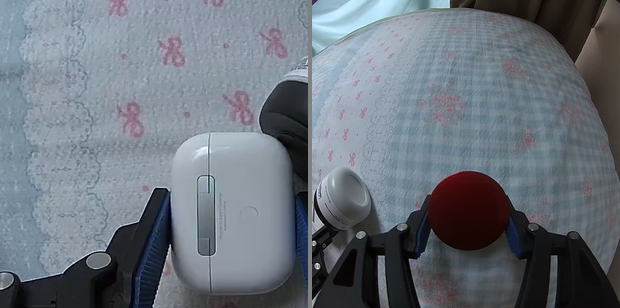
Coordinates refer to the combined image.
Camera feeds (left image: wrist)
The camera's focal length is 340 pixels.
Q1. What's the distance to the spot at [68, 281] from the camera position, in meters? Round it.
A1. 0.08

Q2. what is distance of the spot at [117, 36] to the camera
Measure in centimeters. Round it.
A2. 15

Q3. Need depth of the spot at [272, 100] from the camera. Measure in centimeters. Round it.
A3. 11

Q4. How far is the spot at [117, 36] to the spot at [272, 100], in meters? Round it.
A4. 0.08

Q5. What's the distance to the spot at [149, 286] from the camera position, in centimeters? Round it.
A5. 9

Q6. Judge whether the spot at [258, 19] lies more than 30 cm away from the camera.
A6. nope

